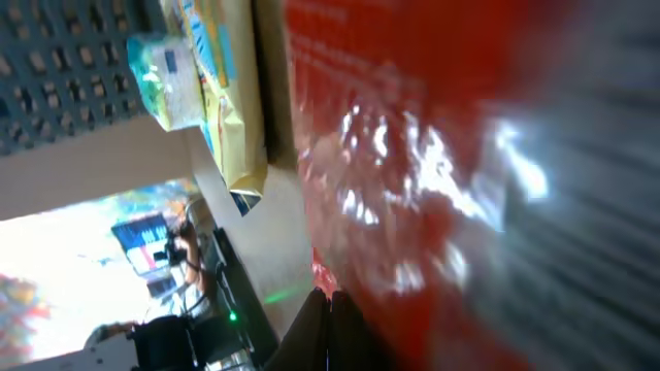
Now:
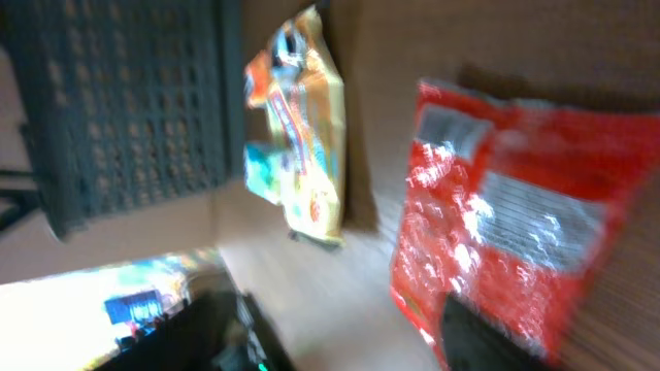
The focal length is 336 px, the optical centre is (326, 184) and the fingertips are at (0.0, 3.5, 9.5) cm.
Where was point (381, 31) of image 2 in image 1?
out of view
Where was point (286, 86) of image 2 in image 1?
out of view
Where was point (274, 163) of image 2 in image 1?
[150, 63]
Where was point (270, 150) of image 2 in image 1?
[145, 43]
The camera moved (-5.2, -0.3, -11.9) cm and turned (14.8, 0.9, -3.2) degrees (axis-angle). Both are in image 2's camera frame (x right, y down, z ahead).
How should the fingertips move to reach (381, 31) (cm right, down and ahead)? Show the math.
Match in image 1: out of view, so can't triangulate
Depth by eye ≈ 23.4 cm
Right of the camera = (x - centre x) × depth / focal length = (381 - 326) × 23.4 / 336 = 3.8 cm
Down from the camera = (y - centre y) × depth / focal length = (31 - 184) × 23.4 / 336 = -10.7 cm
Offset = (right, down, depth) - fingertips = (3.8, -10.7, 23.4) - (0.0, 3.5, 9.5) = (3.8, -14.2, 13.9) cm
Would closing now pinch that exact spot? no
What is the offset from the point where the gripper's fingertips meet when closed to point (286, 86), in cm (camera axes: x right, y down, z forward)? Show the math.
Match in image 1: out of view, so can't triangulate
Depth by eye ≈ 29.2 cm
Right of the camera = (x - centre x) × depth / focal length = (286 - 326) × 29.2 / 336 = -3.5 cm
Down from the camera = (y - centre y) × depth / focal length = (86 - 184) × 29.2 / 336 = -8.5 cm
Offset = (right, down, depth) - fingertips = (-3.5, -8.5, 29.2) - (0.0, 3.5, 9.5) = (-3.5, -12.0, 19.7) cm
Would closing now pinch that exact spot? no
